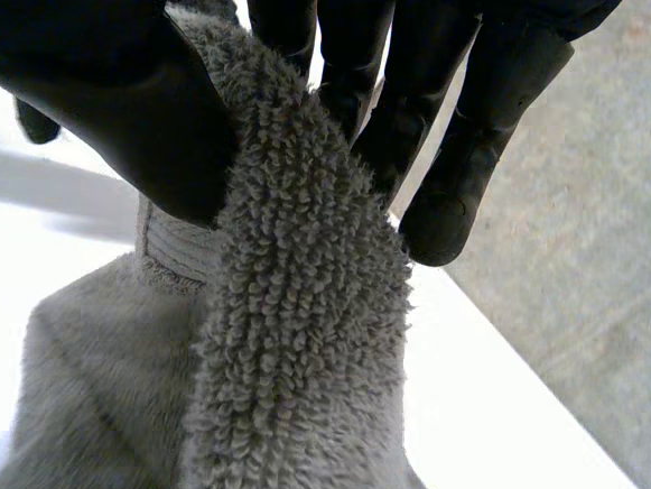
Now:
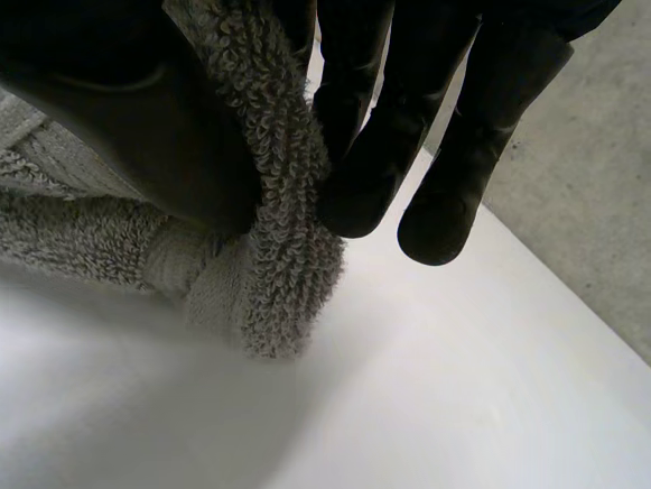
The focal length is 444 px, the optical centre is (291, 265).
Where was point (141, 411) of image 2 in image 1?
out of view
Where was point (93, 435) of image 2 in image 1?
out of view
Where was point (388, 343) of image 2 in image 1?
out of view
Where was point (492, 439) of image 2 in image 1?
out of view
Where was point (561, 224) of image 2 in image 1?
out of view
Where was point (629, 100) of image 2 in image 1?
out of view
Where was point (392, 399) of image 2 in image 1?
out of view
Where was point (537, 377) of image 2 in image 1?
out of view
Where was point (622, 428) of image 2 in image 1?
out of view
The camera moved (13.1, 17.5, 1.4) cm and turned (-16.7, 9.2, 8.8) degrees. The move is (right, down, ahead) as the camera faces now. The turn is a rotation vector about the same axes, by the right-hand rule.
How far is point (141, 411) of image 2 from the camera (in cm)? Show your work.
Same point in image 1: out of view, so can't triangulate
Estimated depth ≈ 16.1 cm
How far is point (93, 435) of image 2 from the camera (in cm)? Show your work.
Same point in image 1: out of view, so can't triangulate
Estimated depth ≈ 14.7 cm
